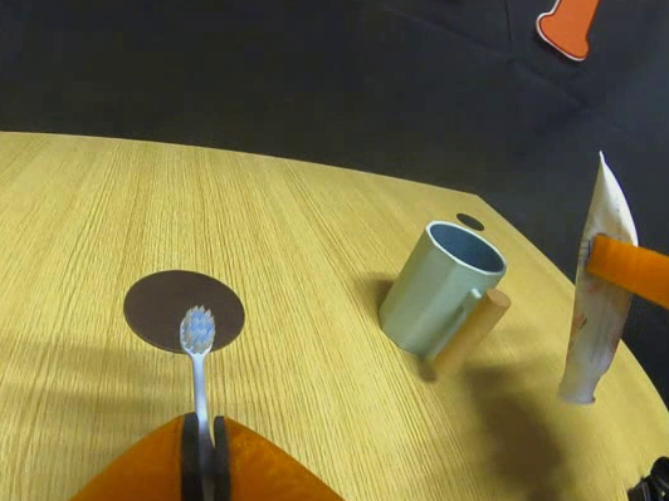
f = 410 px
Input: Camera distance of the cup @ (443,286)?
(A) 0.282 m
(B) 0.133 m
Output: (A) 0.282 m
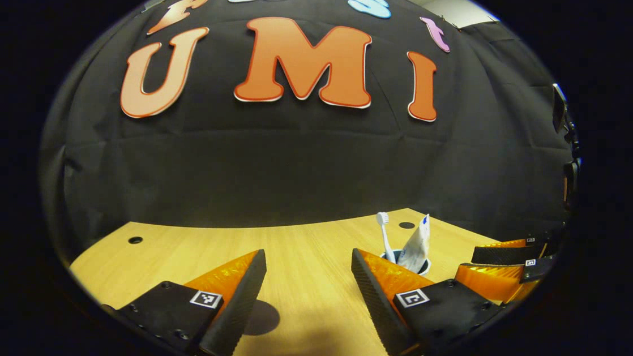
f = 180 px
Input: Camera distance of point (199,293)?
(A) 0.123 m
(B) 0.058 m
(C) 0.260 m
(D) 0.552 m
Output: (B) 0.058 m
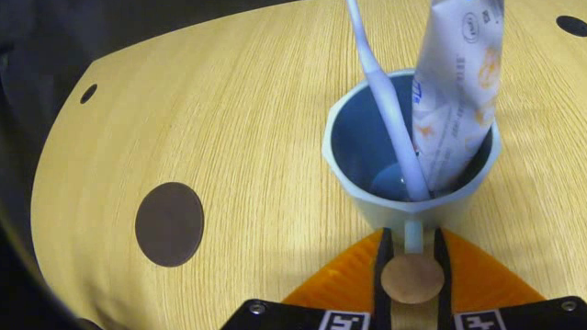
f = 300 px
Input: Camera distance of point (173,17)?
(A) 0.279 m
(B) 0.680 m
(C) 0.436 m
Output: (C) 0.436 m
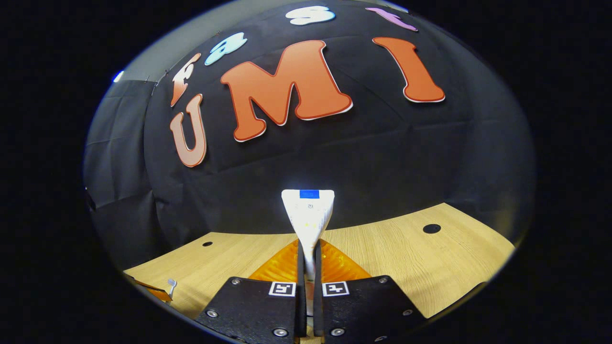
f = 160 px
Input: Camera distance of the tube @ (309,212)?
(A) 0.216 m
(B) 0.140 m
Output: (B) 0.140 m
